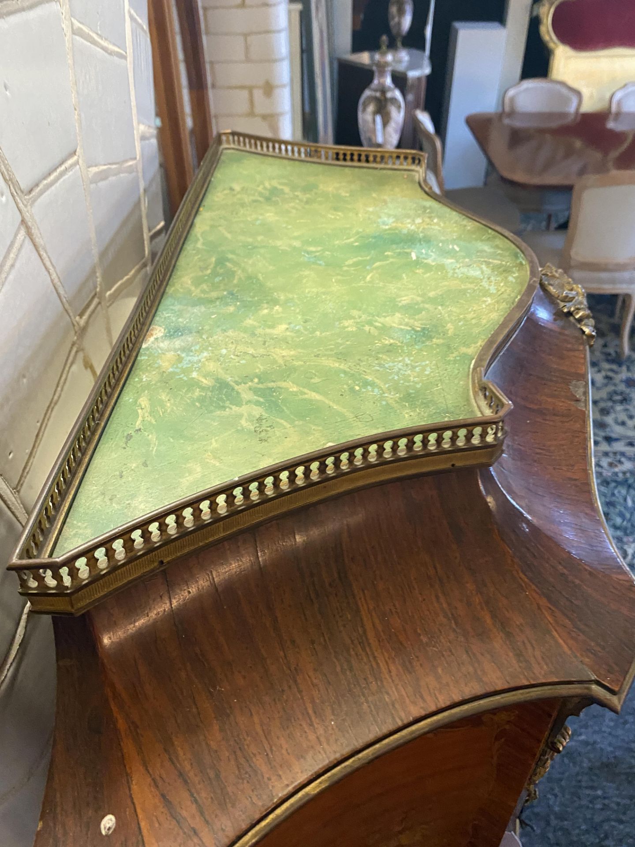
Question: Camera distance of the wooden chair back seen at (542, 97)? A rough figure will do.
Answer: 4.8 metres

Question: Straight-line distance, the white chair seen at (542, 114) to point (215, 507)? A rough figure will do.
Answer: 3.7 metres

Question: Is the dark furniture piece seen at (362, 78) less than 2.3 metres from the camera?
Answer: no

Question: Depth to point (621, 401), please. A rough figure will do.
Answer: 3.8 metres

